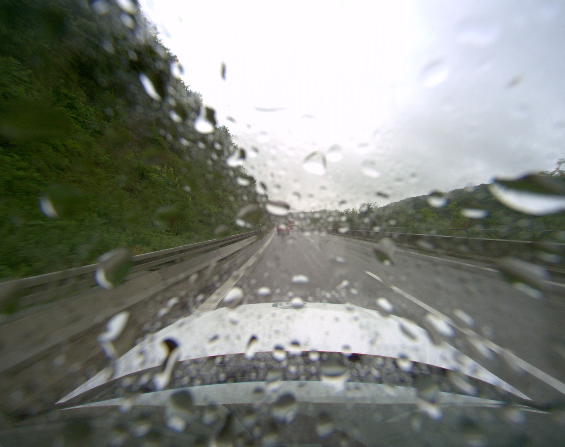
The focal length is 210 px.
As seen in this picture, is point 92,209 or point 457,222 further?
point 457,222

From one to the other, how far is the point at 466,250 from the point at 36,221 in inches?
582

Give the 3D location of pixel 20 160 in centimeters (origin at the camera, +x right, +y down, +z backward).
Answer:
(-749, -170, -595)

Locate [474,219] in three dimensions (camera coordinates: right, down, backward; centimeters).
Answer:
(2110, -26, -2370)

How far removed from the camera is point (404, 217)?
30.1 m

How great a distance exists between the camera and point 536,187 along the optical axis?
10943 millimetres

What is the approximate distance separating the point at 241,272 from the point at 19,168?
24.2 ft

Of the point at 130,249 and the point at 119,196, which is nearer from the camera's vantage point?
the point at 130,249

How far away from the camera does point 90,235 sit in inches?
210

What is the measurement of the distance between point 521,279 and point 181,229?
1326cm

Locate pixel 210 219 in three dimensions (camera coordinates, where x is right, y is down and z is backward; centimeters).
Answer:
(-639, -19, -1790)

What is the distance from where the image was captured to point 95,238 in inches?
227

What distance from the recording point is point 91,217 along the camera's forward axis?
641 cm

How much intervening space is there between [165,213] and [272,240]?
1031 cm

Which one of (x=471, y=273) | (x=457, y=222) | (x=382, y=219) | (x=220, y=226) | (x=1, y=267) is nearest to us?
(x=1, y=267)

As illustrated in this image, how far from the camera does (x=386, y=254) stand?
1026 centimetres

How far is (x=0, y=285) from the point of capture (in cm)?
323

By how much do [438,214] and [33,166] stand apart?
3069cm

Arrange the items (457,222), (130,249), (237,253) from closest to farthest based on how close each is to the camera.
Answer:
(130,249) → (237,253) → (457,222)

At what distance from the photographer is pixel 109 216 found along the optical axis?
721 centimetres

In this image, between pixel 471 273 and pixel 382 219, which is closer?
pixel 471 273

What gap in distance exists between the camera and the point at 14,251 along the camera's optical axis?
3773 mm

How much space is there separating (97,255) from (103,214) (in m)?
2.86
